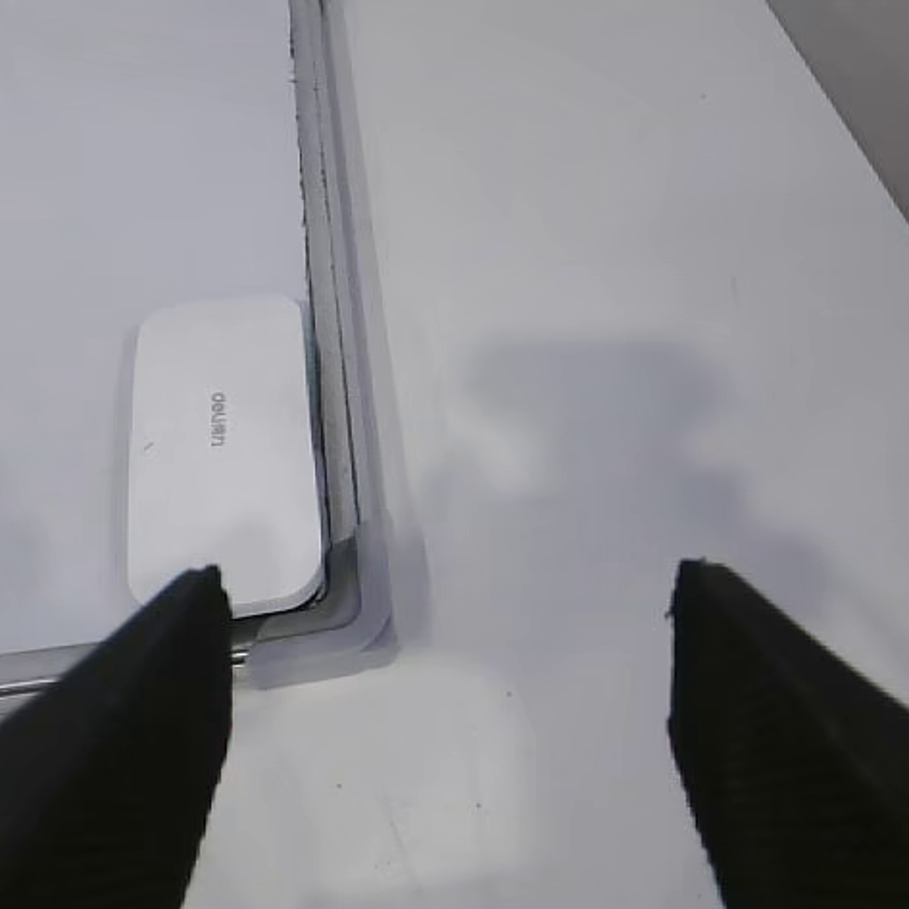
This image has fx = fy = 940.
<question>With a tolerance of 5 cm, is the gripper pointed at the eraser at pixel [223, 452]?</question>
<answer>nope</answer>
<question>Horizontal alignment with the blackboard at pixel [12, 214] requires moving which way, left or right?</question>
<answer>left</answer>
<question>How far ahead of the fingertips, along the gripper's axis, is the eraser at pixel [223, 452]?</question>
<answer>18.8 cm</answer>
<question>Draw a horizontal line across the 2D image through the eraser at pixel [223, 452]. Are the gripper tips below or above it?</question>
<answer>below</answer>
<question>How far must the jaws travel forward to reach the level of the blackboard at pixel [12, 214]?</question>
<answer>34.3 cm</answer>
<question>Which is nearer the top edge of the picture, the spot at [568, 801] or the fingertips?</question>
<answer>the fingertips</answer>
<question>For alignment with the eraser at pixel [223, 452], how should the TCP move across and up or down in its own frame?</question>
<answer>left: 7.2 cm / down: 6.6 cm</answer>
